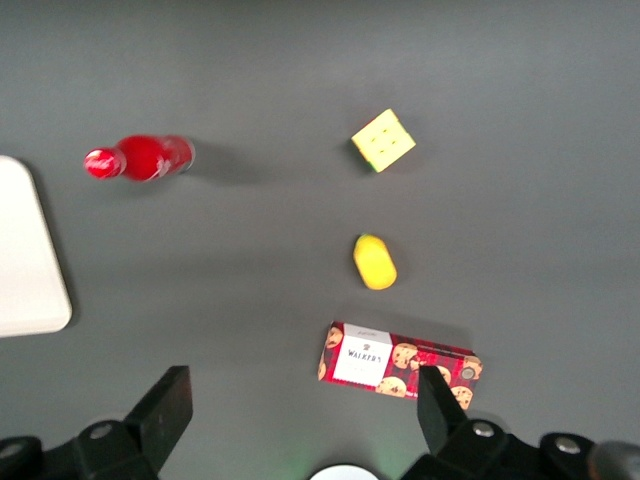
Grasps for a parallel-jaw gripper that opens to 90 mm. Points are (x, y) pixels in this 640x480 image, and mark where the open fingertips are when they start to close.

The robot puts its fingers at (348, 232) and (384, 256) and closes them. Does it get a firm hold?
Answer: No

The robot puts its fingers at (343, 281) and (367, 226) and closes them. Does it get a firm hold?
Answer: No

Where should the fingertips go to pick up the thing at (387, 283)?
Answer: [[351, 269], [393, 249]]

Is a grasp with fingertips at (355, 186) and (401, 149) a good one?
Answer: No

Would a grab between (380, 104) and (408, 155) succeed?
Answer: Yes

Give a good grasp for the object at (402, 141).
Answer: [[355, 159], [403, 122]]

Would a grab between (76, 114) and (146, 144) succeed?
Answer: No

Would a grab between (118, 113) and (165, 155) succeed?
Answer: No

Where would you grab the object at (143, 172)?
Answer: [[117, 138], [124, 185]]

